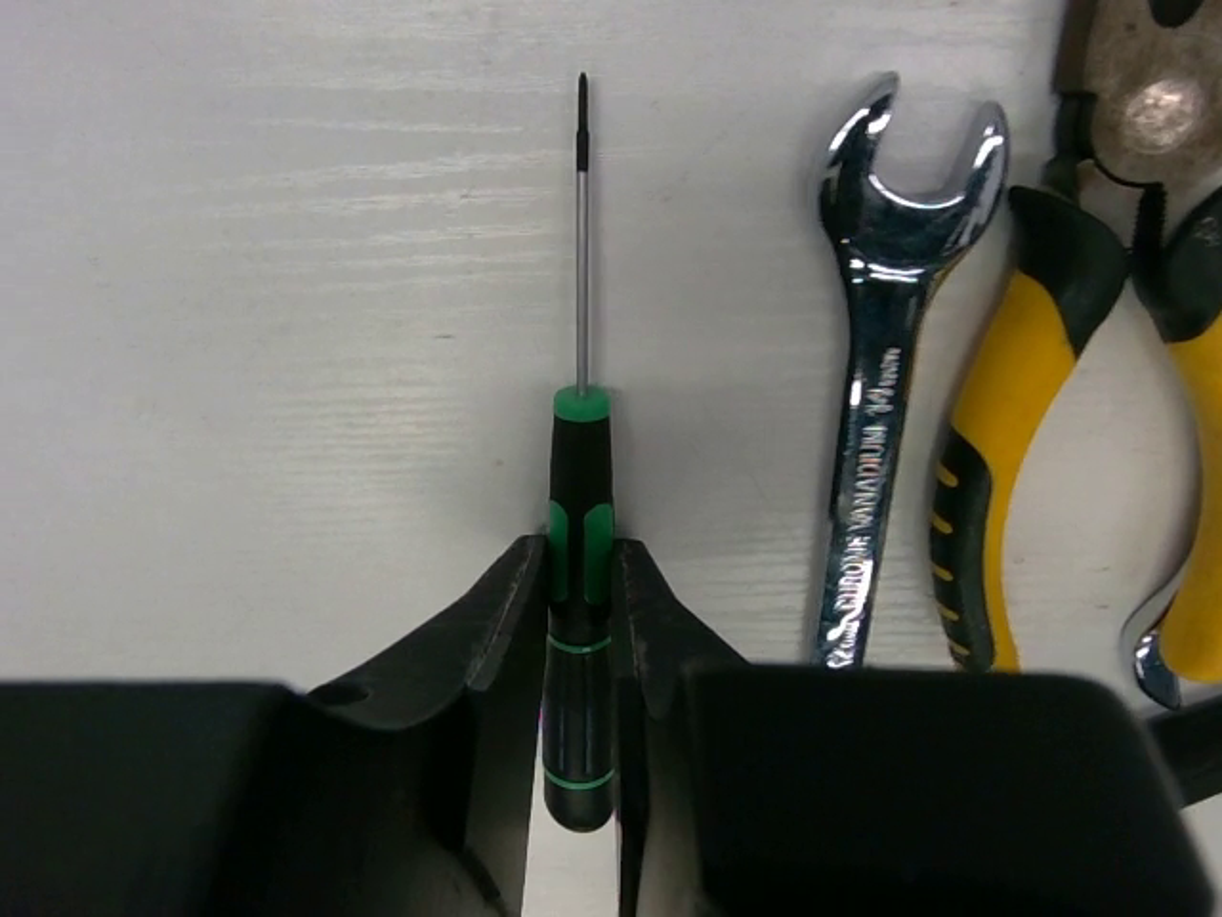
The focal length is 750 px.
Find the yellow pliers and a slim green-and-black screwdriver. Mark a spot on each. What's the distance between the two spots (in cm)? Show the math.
Yellow pliers: at (1138, 67), depth ≈ 9.9 cm
Slim green-and-black screwdriver: at (579, 772), depth ≈ 15.8 cm
Offset in the image plane ≈ 14.1 cm
Depth offset = 15.8 − 9.9 = 5.9 cm
Total distance = √(offset in the image plane² + depth offset²) = √(14.1² + 5.9²) = 15.3 cm
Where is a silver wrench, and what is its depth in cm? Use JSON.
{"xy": [898, 243], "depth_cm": 11.7}
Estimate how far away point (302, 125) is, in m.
0.114
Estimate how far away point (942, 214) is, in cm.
11.4
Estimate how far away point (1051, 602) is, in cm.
15.4
